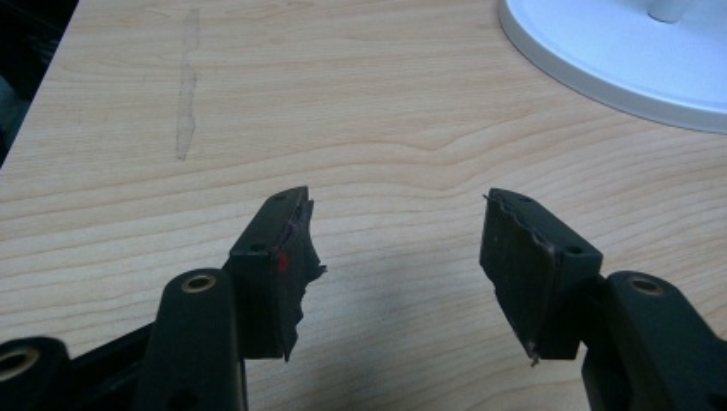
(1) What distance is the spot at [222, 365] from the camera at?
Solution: 53 mm
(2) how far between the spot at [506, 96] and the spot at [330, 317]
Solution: 159 mm
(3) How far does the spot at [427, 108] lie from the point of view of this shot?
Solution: 205 mm
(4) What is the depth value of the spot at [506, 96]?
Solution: 212 mm
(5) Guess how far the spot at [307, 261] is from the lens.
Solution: 101 mm
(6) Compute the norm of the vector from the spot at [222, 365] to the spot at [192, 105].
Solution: 186 mm
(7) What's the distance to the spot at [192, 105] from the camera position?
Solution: 204 mm
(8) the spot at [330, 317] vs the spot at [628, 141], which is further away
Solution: the spot at [628, 141]
